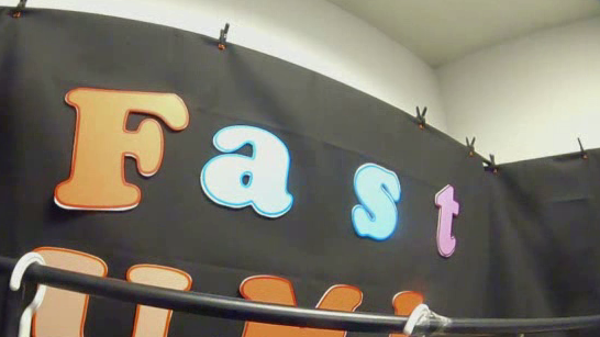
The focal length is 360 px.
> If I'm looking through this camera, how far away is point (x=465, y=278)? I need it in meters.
1.242 m
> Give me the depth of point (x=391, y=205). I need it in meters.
1.033 m
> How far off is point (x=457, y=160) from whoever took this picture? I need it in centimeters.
140.3 cm
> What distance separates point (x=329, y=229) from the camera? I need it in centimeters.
87.0 cm
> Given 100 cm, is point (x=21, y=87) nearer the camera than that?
yes
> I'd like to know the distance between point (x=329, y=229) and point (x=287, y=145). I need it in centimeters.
25.6 cm
